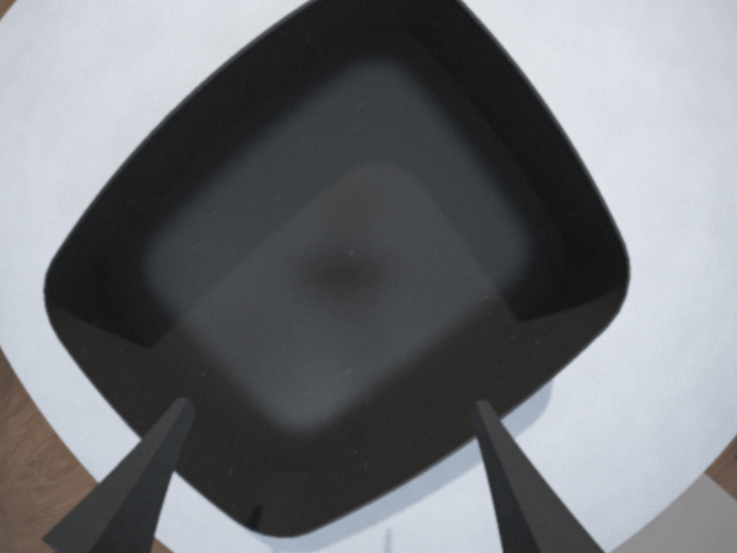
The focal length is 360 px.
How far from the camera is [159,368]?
19.9 centimetres

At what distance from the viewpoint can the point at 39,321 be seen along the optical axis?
19.7cm

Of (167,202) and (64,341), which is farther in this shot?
(167,202)

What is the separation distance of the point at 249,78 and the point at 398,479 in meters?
0.210

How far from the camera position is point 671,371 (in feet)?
0.768

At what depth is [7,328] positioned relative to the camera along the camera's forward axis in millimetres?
196

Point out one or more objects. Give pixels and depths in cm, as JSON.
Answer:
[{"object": "bin", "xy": [339, 256], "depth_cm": 19.7}]

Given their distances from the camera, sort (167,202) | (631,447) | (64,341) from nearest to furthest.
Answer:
1. (64,341)
2. (167,202)
3. (631,447)

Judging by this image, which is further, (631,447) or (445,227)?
(631,447)

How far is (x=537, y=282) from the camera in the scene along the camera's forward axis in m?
0.206

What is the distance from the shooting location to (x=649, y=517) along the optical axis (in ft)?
0.923

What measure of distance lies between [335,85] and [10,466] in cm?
248.7

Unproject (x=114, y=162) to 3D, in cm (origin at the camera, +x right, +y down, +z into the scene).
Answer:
(-16.1, -7.2, 18.1)

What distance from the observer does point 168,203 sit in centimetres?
18.5

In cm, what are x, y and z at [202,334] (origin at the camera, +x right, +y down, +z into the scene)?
(-10.2, 3.6, 20.2)

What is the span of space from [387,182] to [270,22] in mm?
122

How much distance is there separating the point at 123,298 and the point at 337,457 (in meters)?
0.176

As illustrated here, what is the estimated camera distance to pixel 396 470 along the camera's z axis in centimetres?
17.3
